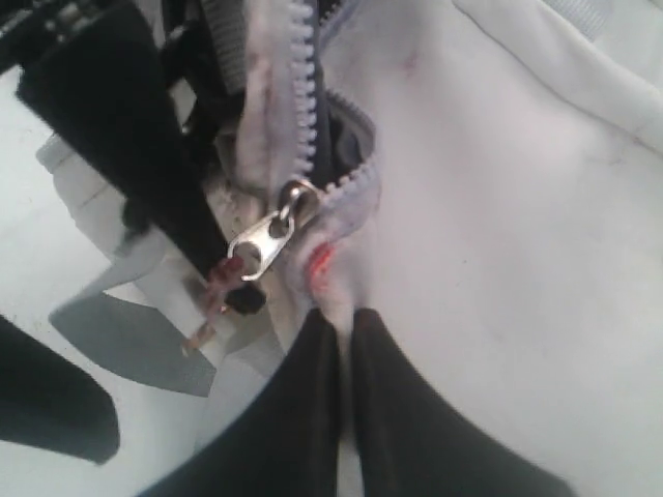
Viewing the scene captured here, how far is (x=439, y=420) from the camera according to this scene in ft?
0.240

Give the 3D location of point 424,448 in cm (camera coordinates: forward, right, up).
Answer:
(6.6, 1.2, -2.9)

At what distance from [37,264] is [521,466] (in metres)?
0.276

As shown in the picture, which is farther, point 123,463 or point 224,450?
point 123,463

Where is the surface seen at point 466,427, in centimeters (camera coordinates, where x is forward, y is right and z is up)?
(7.2, 1.9, -2.9)

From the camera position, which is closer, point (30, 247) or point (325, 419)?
point (325, 419)

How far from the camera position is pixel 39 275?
27.1cm

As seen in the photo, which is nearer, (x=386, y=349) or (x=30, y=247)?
(x=386, y=349)

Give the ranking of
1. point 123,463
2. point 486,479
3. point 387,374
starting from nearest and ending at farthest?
point 486,479, point 387,374, point 123,463

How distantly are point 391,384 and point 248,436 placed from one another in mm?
25

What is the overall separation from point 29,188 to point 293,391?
256mm

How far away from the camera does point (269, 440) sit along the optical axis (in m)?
0.070

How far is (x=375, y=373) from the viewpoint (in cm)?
8.7

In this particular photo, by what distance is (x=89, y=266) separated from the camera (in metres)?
0.273

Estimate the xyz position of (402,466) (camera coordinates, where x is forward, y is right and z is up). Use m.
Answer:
(0.061, 0.009, -0.029)

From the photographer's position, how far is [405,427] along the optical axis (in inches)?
2.82

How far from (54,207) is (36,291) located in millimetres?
45

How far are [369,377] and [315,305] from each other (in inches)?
1.40

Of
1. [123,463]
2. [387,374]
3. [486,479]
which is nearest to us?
[486,479]

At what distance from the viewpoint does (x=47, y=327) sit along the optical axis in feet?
0.869

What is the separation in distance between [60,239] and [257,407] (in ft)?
0.784

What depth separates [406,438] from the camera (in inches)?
2.71

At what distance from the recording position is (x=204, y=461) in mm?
65
